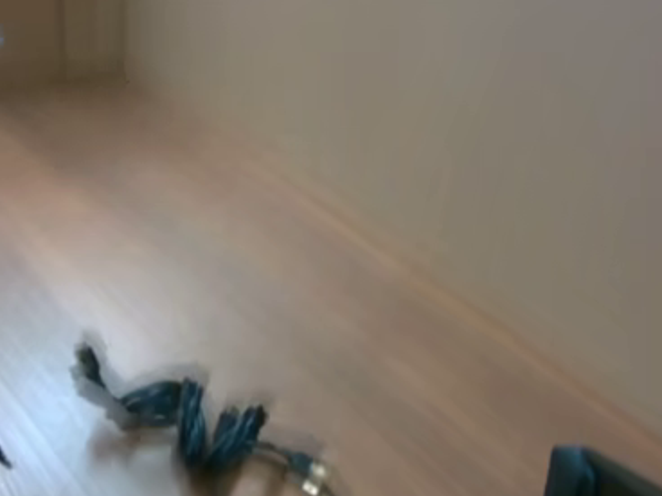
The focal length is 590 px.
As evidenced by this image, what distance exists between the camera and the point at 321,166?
31.60 inches

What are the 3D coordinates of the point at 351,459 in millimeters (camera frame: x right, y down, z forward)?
(17, 181, 500)

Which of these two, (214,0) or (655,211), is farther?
(214,0)

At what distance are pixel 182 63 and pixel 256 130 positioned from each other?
0.618 feet

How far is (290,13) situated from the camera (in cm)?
75.4

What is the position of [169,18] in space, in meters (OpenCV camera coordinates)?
(-0.258, -0.366, 0.916)

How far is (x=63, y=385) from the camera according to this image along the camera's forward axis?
1.596 ft

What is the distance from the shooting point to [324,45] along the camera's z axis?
73.4 centimetres

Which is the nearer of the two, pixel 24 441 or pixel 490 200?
pixel 24 441

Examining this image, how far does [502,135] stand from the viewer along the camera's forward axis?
623 millimetres

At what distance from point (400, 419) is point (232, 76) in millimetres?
561

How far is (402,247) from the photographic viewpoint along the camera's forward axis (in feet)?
2.468

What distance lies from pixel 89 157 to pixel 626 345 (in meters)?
0.688

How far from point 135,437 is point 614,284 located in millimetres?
471

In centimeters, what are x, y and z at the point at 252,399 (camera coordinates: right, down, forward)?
(-7.2, 13.8, 52.3)

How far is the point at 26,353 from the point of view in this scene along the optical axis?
502 millimetres

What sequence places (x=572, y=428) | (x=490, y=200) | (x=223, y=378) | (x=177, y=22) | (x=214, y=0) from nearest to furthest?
(x=223, y=378), (x=572, y=428), (x=490, y=200), (x=214, y=0), (x=177, y=22)

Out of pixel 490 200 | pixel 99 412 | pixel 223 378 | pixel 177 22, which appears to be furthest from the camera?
pixel 177 22

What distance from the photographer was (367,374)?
0.579 metres

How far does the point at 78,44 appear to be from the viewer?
3.120 ft

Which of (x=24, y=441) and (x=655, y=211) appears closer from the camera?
(x=24, y=441)

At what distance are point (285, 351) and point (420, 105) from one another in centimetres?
31.7

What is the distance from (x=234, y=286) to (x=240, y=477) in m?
0.228
